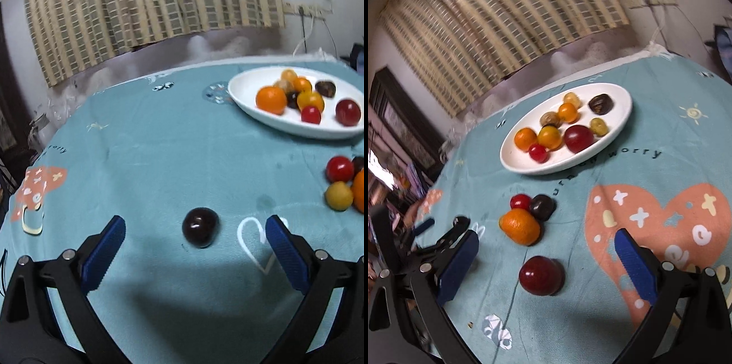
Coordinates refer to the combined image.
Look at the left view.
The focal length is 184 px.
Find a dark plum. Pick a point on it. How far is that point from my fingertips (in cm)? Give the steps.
Where the fingertips would meet: pixel (195, 213), depth ≈ 13.1 cm
Dark plum: pixel (201, 231), depth ≈ 12.6 cm
Forward = object depth - fingertip depth = 12.6 - 13.1 = -0.5 cm
Right of the fingertips ≈ 0.4 cm
Down from the fingertips ≈ 1.2 cm
Distance = √(forward² + right² + down²) = √((-0.5)² + 0.4² + 1.2²) = 1.4 cm
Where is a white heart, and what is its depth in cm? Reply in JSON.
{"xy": [258, 244], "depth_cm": 12.8}
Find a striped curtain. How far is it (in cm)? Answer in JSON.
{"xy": [151, 14], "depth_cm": 61.0}
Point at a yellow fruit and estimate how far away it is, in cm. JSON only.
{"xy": [338, 196], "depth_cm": 12.1}
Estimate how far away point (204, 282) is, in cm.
11.4
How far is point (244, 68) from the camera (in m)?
0.434
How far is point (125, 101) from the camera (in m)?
0.395
